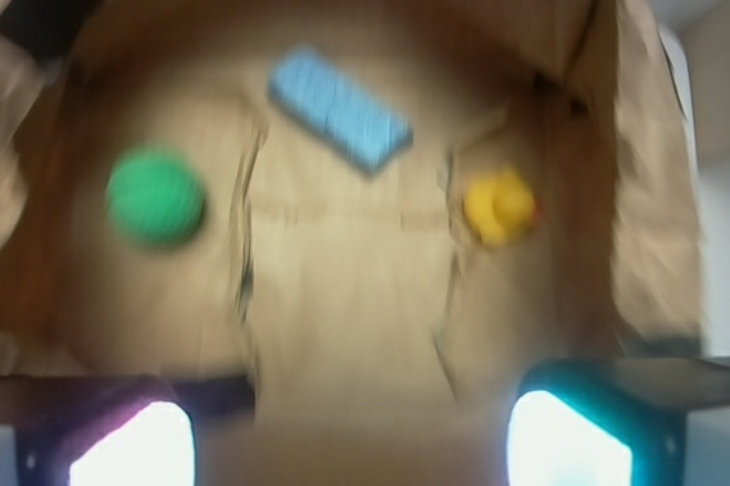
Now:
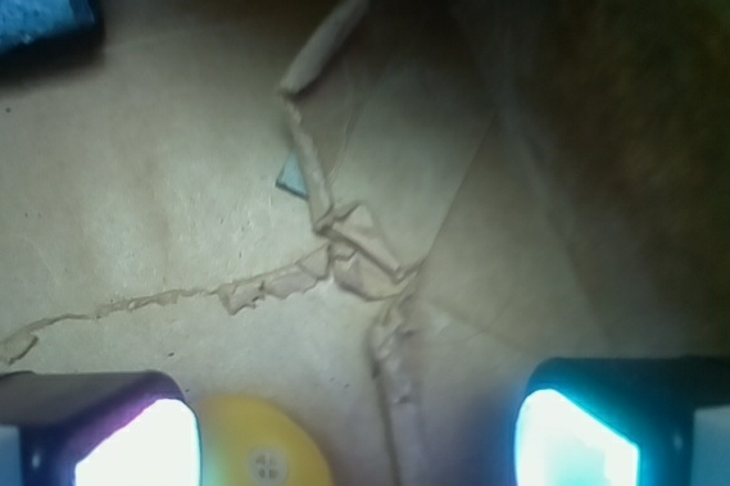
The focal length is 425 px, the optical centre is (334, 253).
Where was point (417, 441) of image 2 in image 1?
[461, 304]
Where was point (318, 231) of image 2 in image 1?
[447, 206]
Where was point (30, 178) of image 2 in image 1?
[330, 147]
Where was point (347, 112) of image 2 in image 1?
[476, 155]
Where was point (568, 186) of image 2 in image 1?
[568, 219]
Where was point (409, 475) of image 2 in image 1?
[453, 315]
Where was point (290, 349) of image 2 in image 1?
[421, 251]
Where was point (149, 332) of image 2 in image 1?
[367, 227]
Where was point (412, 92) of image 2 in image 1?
[510, 153]
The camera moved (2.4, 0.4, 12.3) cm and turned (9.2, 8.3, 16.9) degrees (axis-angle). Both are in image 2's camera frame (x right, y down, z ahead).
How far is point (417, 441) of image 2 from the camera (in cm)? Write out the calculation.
In image 1: (461, 304)
Lens distortion: small
Corrected for the turn = (461, 304) rotated by (-9.2, -8.3, -16.9) degrees = (418, 341)
Disparity in y = 341 - 441 = -100 px
Pixels from centre = 341 - 253 = 88 px
Depth = (focal length * move down - pixels from centre * move ahead) / disparity = (425 * 0.4 - 88 * 12.3) / (-100) = (170 - 1082.4) / (-100) = -912.4 / (-100) = 9.1 cm
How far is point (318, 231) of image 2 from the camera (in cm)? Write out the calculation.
In image 1: (447, 206)
Lens distortion: small
Corrected for the turn = (447, 206) rotated by (-9.2, -8.3, -16.9) degrees = (375, 253)
Disparity in x = 375 - 318 = 57 px
Pixels from centre = 375 - 334 = 41 px
Depth = (focal length * move right - pixels from centre * move ahead) / disparity = (425 * 2.4 - 41 * 12.3) / 57 = (1020 - 504.3) / 57 = 515.7 / 57 = 9.0 cm
